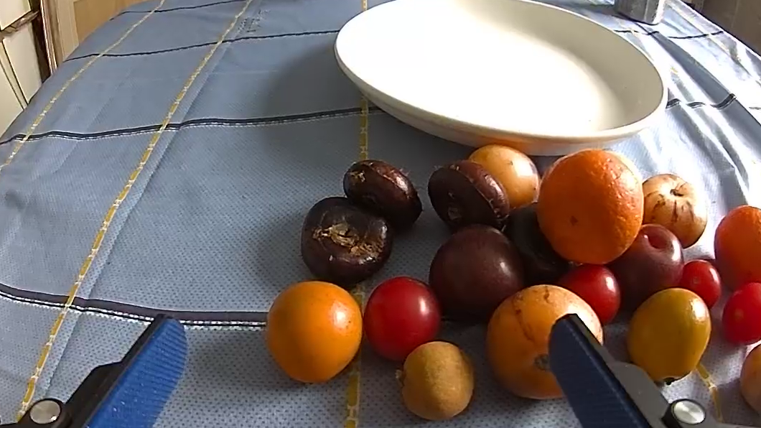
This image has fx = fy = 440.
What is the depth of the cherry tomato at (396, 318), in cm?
16.8
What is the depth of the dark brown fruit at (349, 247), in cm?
20.5
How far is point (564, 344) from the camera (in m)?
0.099
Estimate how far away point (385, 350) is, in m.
0.160
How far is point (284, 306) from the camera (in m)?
0.155
